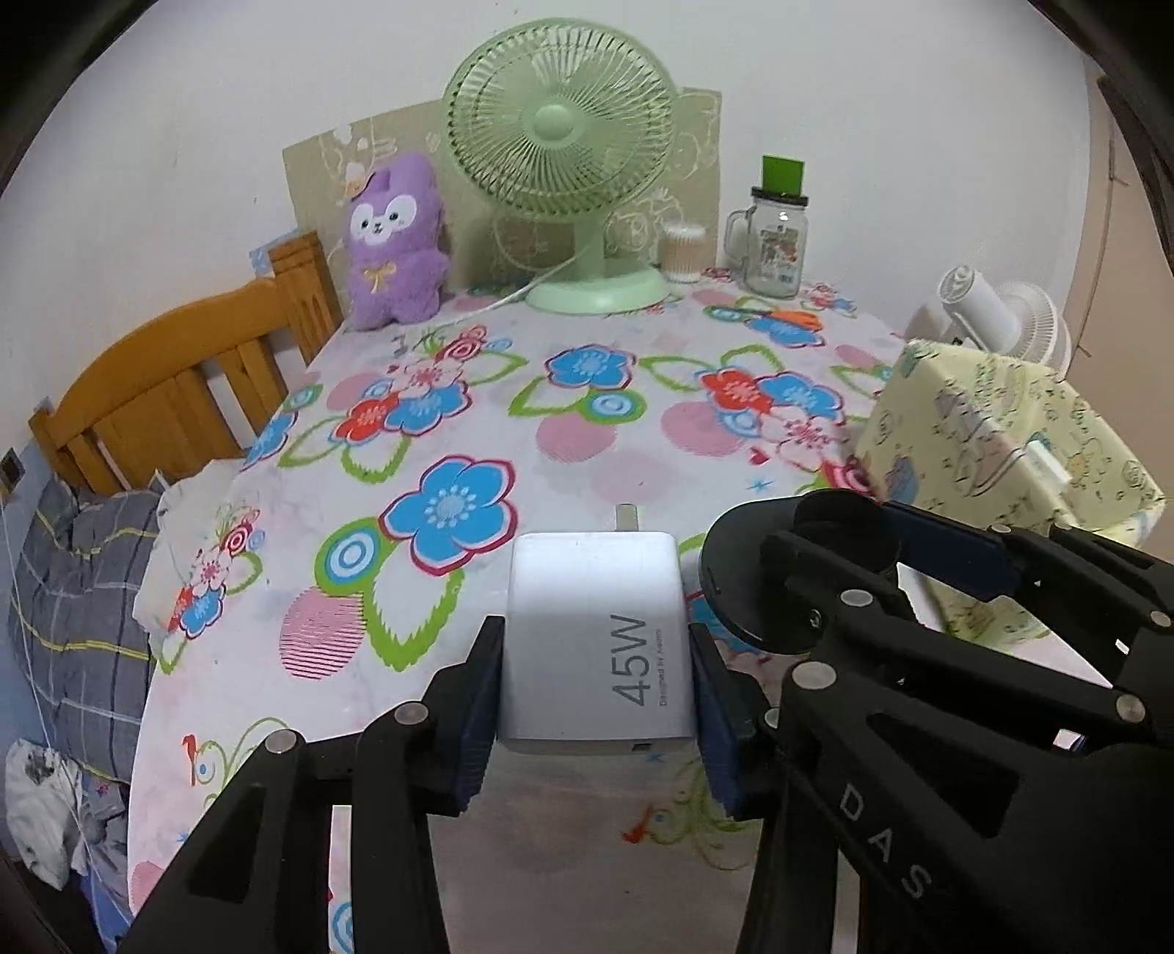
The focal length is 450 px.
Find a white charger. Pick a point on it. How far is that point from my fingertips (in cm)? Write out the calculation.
Where the fingertips would meet: pixel (591, 630), depth ≈ 13.1 cm
White charger: pixel (596, 674), depth ≈ 9.7 cm
Ahead = object depth - fingertip depth = 9.7 - 13.1 = -3.4 cm
Right of the fingertips ≈ 0.1 cm
Down from the fingertips ≈ 0.1 cm
Total distance = sqrt(ahead^2 + right^2 + down^2) = sqrt((-3.4)^2 + 0.1^2 + 0.1^2) = 3.4 cm
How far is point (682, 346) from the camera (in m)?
0.391
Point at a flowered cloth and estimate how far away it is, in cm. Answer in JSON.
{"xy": [352, 568], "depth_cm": 23.1}
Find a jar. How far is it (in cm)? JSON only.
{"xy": [768, 263], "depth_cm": 46.0}
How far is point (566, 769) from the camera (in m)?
0.157
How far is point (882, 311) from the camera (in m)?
0.654
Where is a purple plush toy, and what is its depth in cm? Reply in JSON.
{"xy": [393, 220], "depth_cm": 40.9}
